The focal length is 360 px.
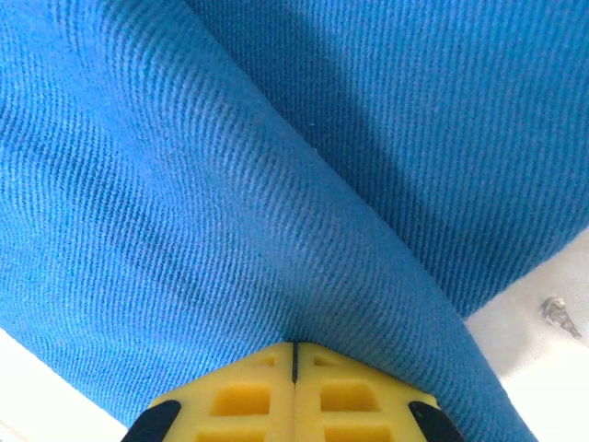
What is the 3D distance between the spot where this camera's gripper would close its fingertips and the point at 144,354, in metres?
0.046

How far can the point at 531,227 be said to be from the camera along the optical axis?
7.4 cm

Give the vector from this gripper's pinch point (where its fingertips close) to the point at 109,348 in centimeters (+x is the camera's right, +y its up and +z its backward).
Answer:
(-5.6, -0.2, -1.4)

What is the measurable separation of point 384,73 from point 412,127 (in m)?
0.013

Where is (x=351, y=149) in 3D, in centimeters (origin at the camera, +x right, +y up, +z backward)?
(1.3, 1.7, -8.1)

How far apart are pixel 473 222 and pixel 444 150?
0.017m

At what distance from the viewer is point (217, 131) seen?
2.73 inches

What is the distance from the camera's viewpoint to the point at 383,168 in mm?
80

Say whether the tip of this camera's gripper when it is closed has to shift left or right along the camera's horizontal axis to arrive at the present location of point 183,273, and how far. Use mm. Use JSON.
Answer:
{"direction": "left", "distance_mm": 28}

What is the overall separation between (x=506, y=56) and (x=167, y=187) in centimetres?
7.4

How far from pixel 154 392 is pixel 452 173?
0.103 meters

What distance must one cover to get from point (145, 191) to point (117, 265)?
0.022 metres

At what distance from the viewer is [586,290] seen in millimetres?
84

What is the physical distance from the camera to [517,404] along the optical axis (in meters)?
0.097

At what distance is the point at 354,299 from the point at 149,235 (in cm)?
5.3

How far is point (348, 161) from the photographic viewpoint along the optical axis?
82 mm

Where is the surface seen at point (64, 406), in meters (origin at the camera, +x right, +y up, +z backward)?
(-0.112, -0.088, -0.174)

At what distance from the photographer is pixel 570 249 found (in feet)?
0.268

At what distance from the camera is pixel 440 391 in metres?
0.073

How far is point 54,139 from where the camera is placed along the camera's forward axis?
88mm

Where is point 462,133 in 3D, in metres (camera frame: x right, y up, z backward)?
(0.034, 0.019, -0.074)
